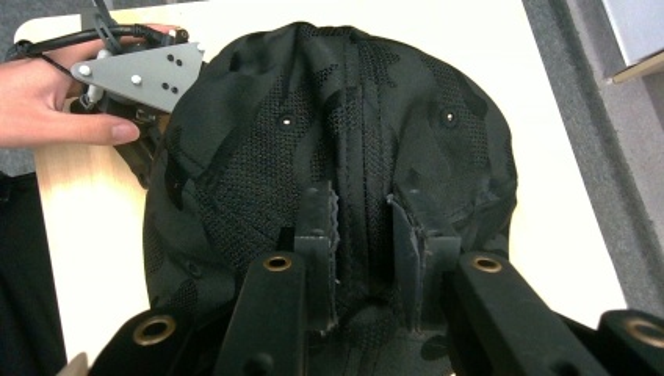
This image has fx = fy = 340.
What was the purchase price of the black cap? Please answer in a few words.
The photo cannot show that.

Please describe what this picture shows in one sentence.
A black cap with mesh patches lies on a pale wooden table in front of a dark two-fingered gripper, while a person's hand holds a grey and black mechanical device at the left.

How far does point [392, 148] lie from the point of view of this shot? No need to be exact. Don't use digits.
one hundred twenty millimetres

Which lies at a shorter distance from the camera: point [597, 157] or the table at [548, 157]?
the table at [548, 157]

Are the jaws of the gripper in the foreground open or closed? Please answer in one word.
Open

